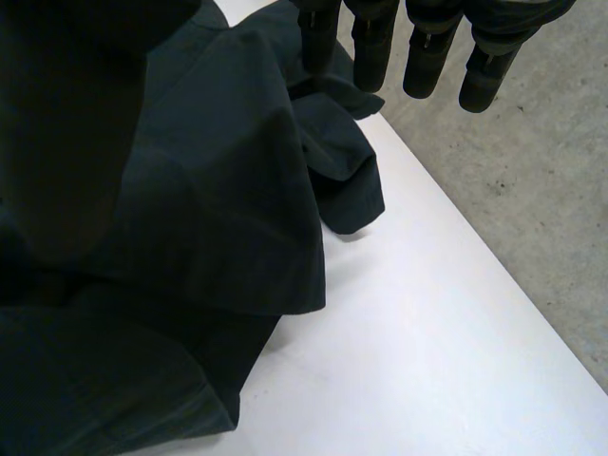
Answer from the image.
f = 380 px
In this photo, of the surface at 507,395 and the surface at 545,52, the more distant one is the surface at 545,52.
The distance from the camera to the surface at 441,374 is 330 mm.
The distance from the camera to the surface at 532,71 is 545 mm.
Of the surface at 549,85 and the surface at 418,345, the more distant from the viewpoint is the surface at 549,85.
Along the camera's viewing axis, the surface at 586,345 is 561 mm out.
